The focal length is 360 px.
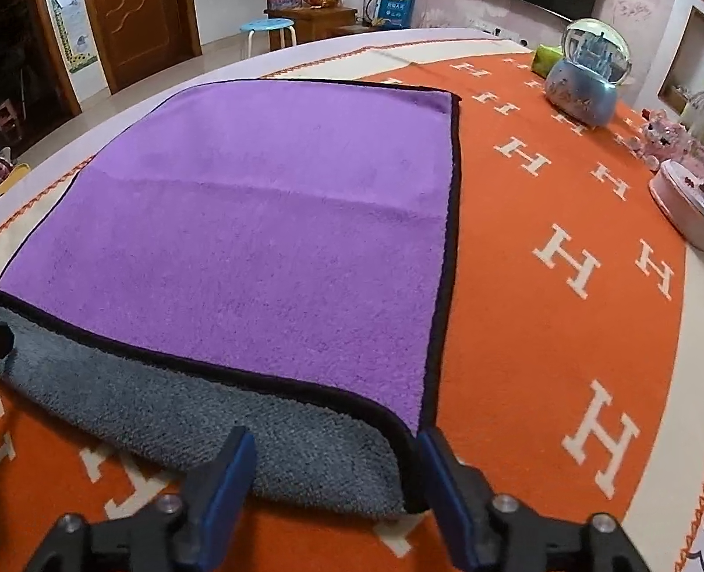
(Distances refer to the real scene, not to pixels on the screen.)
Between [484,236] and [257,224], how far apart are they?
0.133 metres

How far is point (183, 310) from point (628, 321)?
0.862 ft

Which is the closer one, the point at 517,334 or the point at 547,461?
the point at 547,461

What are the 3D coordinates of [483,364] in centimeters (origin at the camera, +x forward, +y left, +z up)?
(15.6, -6.2, -3.5)

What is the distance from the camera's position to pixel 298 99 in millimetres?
290

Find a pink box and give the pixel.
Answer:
(687, 205)

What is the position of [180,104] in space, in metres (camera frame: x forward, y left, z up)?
(0.291, 0.163, 0.185)

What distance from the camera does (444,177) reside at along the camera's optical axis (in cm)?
22.9

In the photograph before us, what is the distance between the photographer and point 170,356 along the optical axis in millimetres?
132

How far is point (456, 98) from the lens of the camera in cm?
30.7

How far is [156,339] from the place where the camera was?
14.6 centimetres

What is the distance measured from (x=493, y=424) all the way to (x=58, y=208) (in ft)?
1.043

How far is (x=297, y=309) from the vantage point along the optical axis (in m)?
0.161

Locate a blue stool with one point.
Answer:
(266,25)

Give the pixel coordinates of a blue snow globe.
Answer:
[588, 77]

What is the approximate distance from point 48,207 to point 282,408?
0.887ft

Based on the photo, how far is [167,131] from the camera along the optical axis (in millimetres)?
257

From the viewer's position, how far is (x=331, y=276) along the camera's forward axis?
173 millimetres

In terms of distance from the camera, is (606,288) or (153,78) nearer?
(606,288)

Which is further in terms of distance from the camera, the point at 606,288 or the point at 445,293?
the point at 606,288
